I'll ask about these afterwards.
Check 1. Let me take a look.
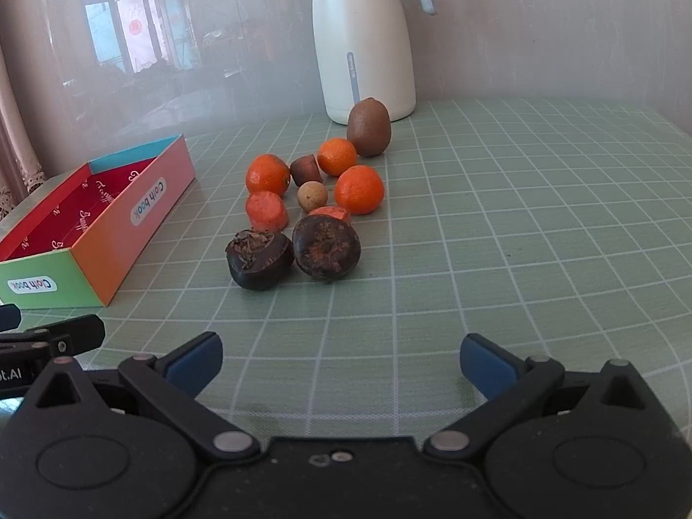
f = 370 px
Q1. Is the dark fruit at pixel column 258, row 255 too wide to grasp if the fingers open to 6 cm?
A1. nope

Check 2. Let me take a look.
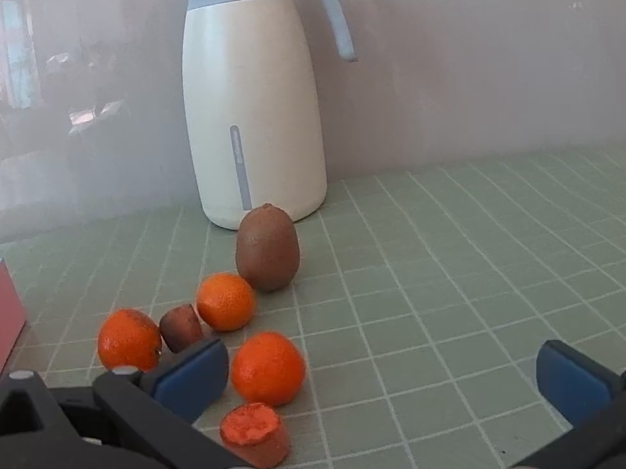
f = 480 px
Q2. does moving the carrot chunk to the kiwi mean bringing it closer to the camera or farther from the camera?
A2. farther

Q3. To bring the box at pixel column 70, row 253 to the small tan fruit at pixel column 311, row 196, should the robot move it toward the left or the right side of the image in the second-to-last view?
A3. right

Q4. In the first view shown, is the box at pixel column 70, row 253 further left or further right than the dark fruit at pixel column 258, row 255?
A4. left

